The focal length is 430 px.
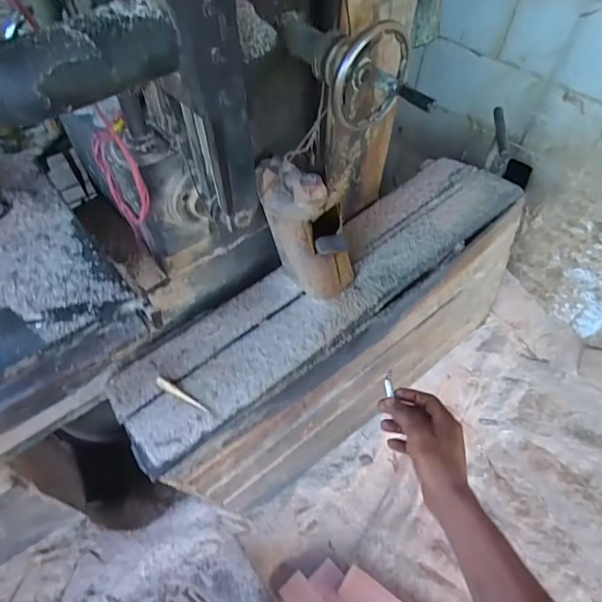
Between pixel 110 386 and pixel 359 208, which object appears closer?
pixel 110 386

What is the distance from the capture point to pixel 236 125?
2.006ft

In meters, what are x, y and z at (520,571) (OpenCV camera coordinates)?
(0.194, 0.239, 0.383)

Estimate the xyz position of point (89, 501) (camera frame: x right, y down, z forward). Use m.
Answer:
(-0.638, 0.605, 1.311)

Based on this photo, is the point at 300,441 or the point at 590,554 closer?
the point at 300,441

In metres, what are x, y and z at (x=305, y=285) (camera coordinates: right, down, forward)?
(0.010, -0.035, 1.004)

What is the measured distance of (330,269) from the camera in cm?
93.8

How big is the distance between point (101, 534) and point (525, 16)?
1.824 metres

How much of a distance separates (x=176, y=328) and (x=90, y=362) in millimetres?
366

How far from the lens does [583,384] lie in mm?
1541

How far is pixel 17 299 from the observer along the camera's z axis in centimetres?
76.1

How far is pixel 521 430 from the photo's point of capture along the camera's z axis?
153.6cm

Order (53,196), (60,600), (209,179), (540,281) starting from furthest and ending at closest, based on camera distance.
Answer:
(540,281)
(60,600)
(53,196)
(209,179)

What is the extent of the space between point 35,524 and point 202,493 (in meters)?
0.487

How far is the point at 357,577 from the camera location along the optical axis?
4.272 feet

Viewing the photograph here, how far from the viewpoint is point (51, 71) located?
42.6cm

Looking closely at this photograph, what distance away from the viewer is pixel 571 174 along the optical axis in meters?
1.261

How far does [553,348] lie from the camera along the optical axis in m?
1.613

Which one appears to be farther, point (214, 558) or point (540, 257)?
point (540, 257)

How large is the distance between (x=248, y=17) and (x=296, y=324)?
0.576 m

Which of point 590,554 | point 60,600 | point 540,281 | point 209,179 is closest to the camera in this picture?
point 209,179

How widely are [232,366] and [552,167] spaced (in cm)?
107.0

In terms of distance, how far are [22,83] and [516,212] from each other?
3.627ft
